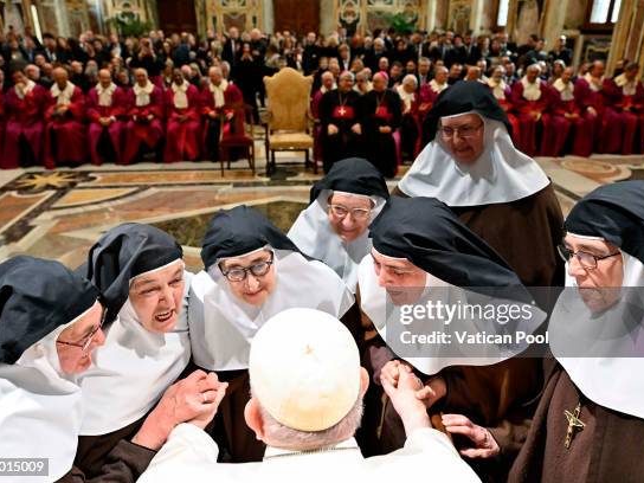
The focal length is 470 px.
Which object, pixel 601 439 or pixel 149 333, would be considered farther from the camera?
pixel 149 333

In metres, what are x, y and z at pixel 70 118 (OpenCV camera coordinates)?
(-4.44, -2.16, 8.26)

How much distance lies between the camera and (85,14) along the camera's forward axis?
1787 cm

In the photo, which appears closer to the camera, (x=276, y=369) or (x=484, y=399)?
(x=276, y=369)

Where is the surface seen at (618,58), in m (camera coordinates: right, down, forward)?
(7.04, -4.34, 11.16)

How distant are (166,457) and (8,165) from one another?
875 cm

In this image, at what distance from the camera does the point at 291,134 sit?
8.19 metres

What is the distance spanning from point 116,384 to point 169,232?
398 centimetres

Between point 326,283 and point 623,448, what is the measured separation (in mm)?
1197

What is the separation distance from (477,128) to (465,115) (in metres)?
0.11

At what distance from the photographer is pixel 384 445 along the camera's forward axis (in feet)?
6.11

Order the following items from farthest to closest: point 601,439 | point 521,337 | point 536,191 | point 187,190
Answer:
point 187,190 > point 536,191 > point 521,337 > point 601,439

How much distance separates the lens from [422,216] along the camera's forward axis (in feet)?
5.66

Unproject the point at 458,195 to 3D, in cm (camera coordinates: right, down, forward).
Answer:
(78, -26, 268)

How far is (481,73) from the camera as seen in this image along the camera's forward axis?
895 centimetres

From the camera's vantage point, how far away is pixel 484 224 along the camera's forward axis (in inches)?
104

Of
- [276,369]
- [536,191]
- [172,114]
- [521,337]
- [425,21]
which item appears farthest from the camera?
[425,21]

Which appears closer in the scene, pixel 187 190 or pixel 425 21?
pixel 187 190

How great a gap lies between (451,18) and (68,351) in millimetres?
20775

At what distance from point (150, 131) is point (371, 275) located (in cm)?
748

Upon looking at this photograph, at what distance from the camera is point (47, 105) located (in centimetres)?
824

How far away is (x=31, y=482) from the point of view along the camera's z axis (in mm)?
1258

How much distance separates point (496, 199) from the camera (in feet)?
8.56
